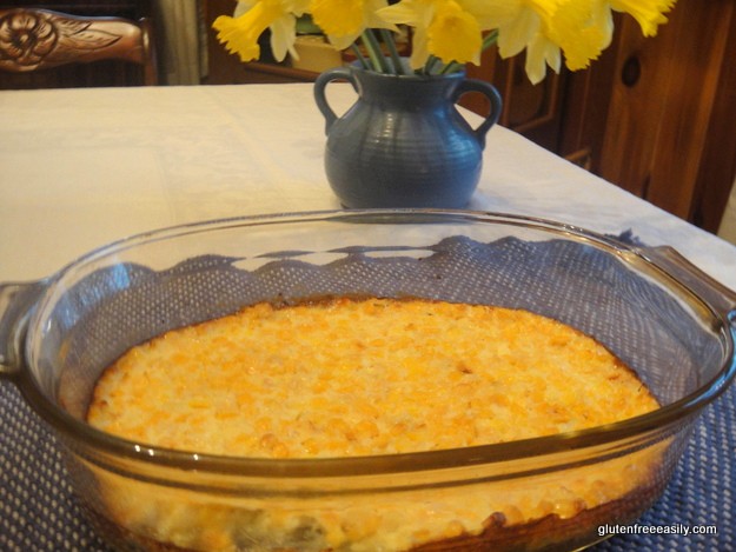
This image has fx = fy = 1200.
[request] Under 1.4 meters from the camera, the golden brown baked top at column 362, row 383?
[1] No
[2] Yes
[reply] [2] Yes
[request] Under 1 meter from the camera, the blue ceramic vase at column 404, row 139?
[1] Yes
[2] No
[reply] [1] Yes
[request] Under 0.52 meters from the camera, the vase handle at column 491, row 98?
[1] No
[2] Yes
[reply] [1] No
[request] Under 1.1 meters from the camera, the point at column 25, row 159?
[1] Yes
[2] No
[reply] [1] Yes
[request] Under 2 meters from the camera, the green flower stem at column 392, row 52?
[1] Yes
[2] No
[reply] [1] Yes
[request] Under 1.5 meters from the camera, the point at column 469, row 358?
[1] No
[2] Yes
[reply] [2] Yes
